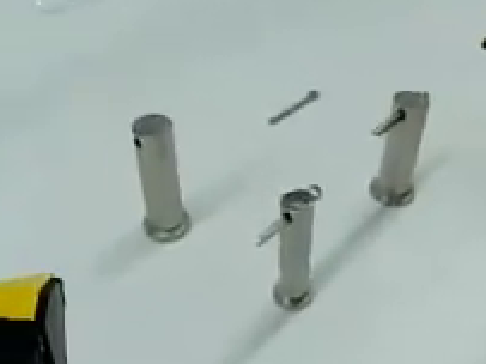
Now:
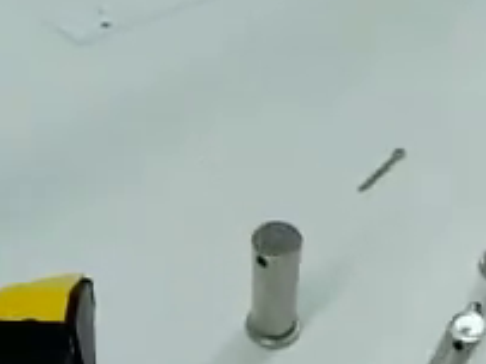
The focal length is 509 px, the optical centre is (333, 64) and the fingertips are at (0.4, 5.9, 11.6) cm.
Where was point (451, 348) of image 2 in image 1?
[282, 222]
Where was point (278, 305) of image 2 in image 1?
[162, 194]
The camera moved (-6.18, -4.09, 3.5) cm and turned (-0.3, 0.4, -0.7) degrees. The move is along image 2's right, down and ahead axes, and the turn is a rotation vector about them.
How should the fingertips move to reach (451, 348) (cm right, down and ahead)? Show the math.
Match in image 1: (282, 222)
Lens distortion: too large to triangulate
Depth ≈ 15.6 cm
Right of the camera ≈ 4.2 cm
Down from the camera ≈ 10.0 cm
Offset = (right, down, depth) − fingertips = (4.2, 10.0, 15.6) − (0.4, 5.9, 11.6) = (3.8, 4.1, 4.0) cm
Would the fingertips close on that exact spot? no
